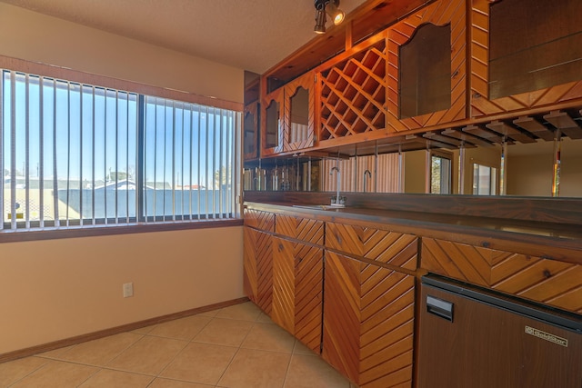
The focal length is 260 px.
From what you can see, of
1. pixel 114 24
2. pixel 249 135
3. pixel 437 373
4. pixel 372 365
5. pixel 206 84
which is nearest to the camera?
pixel 437 373

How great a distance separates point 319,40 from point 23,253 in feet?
8.94

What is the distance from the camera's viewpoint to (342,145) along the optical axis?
2.01 metres

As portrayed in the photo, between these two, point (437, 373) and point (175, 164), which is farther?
point (175, 164)

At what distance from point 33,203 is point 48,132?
0.53 metres

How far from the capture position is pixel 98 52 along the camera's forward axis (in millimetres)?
2090

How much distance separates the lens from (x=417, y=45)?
4.98ft

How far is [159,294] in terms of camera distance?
2355 mm

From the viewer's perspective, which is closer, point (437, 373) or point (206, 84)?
point (437, 373)

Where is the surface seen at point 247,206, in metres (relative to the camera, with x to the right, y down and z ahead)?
(-0.44, 0.13, 2.67)

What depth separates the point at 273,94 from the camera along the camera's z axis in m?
2.73

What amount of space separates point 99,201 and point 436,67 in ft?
8.40

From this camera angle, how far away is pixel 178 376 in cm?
169

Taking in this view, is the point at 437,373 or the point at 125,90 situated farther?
the point at 125,90

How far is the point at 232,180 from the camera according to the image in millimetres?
2789

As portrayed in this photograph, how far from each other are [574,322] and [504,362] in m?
0.26

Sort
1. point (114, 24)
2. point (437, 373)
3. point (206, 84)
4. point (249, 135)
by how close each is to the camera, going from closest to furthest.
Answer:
point (437, 373) < point (114, 24) < point (206, 84) < point (249, 135)

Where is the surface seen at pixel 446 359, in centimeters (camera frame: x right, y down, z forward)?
(63, 67, 107)

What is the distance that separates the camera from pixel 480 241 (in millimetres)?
988

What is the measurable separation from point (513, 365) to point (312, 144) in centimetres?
174

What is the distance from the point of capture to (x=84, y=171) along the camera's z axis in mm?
2053

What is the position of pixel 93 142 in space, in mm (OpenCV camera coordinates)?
(-1555, -407, 2080)

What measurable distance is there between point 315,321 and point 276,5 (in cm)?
213
